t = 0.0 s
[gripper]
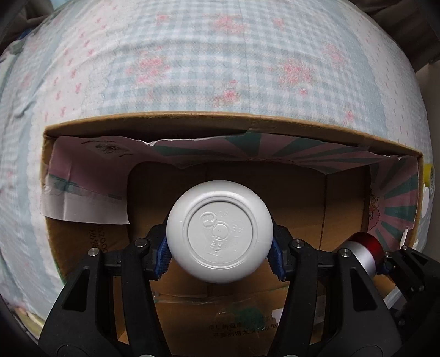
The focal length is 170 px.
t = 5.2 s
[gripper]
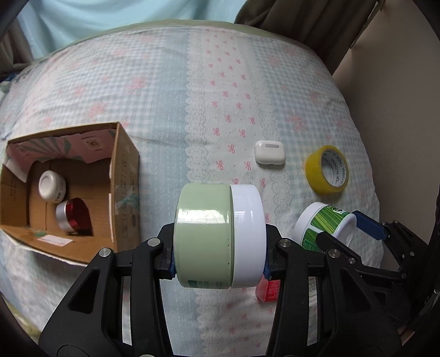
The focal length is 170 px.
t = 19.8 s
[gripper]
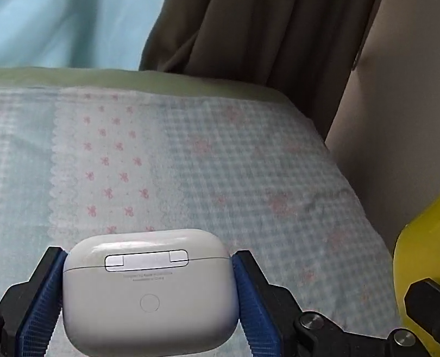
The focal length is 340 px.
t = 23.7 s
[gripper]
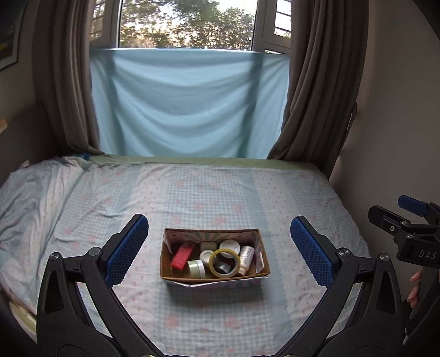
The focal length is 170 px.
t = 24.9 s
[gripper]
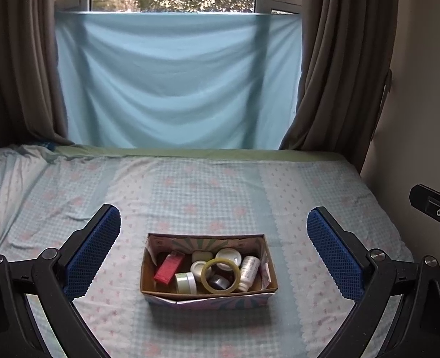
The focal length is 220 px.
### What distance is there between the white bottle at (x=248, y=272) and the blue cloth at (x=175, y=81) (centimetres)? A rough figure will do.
Approx. 90cm.

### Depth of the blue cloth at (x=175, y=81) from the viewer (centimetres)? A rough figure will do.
Approx. 100cm.

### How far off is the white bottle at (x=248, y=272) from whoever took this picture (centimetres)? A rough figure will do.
Approx. 54cm.

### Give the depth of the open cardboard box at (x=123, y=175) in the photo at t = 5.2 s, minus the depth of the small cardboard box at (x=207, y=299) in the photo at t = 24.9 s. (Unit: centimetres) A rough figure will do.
-26cm.

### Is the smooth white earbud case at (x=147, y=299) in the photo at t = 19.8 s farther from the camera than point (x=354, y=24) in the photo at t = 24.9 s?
Nope.

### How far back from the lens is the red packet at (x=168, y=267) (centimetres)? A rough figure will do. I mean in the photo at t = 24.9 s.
Approx. 54cm.

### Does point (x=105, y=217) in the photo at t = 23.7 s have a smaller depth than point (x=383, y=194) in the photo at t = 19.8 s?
Yep.

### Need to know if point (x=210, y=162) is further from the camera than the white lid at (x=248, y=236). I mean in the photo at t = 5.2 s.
Yep.

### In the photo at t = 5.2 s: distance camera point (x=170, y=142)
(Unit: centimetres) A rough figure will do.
Approx. 28cm.

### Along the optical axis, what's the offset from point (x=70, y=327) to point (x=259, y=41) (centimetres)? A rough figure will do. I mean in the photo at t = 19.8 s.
Approx. 62cm.

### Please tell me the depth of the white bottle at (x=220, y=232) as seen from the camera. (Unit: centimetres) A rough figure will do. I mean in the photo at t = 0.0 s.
Approx. 8cm.

